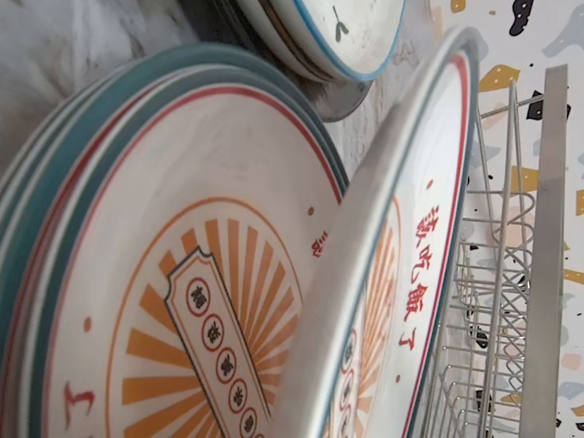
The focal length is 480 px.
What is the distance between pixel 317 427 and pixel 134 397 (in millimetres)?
67

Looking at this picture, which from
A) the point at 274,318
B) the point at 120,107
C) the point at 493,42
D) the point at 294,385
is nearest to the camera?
the point at 294,385

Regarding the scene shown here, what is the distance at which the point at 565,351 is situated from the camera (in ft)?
2.40

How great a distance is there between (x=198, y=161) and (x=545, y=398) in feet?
0.65

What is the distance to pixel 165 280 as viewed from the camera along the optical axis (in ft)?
0.42

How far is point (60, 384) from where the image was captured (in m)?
0.09

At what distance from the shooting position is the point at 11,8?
0.414 feet

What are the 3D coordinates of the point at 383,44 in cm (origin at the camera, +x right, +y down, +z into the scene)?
(4.4, -7.8, 26.4)

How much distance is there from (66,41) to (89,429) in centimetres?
10.1

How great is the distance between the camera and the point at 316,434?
0.07 metres

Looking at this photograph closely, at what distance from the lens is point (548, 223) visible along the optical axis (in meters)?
0.30

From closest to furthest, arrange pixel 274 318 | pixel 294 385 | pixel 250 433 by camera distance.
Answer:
pixel 294 385 → pixel 250 433 → pixel 274 318

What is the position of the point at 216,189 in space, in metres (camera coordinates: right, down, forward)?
(-0.024, -0.007, 0.150)

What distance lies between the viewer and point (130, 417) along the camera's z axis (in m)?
0.11

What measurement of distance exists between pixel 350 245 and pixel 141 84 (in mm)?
67

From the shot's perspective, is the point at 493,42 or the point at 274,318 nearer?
the point at 274,318

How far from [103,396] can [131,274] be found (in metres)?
0.03

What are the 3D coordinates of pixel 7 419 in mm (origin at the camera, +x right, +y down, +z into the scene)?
(-53, 34, 78)

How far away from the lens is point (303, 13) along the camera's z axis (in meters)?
0.17

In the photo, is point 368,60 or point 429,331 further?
point 368,60

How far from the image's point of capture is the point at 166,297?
0.424 ft

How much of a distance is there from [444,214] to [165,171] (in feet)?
0.37

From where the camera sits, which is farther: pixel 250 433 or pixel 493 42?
pixel 493 42
